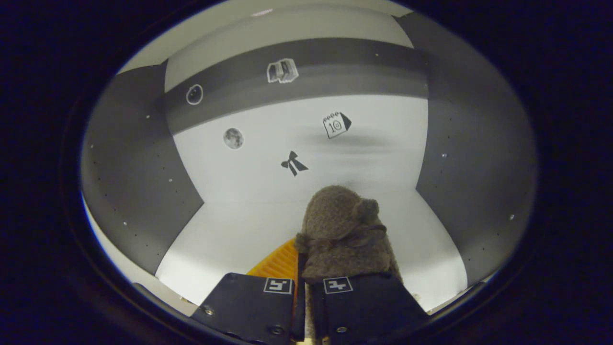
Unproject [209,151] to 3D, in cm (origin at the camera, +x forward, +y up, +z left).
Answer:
(23.3, 5.1, 17.8)

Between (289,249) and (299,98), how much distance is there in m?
0.211

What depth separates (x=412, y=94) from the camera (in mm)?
169

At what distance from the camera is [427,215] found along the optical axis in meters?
0.198

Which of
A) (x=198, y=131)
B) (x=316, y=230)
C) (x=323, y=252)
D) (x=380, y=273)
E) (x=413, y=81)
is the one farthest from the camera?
(x=198, y=131)

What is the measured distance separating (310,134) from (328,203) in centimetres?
13.5

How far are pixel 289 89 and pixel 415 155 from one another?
0.249 m

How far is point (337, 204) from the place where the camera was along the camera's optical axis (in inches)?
5.07

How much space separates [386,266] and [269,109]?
9.62 inches

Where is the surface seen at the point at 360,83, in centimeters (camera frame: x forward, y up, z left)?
(17.4, 15.4, -7.7)

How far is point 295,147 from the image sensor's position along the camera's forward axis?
0.234 m

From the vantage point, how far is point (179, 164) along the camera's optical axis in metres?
0.241

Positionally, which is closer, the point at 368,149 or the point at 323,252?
the point at 323,252

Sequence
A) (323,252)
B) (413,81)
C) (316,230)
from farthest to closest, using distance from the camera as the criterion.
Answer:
(413,81) > (316,230) > (323,252)

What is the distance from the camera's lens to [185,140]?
0.215m

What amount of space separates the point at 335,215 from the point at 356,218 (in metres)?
0.017

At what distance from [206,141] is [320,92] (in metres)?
0.210

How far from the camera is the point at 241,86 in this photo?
7.00 inches

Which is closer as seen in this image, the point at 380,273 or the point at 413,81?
the point at 380,273

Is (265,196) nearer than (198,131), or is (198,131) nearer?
(198,131)

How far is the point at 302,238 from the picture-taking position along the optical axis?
0.112 metres

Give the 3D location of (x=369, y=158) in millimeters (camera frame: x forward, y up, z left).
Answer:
(239, 33, -104)

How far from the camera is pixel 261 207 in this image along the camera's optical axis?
0.289 metres
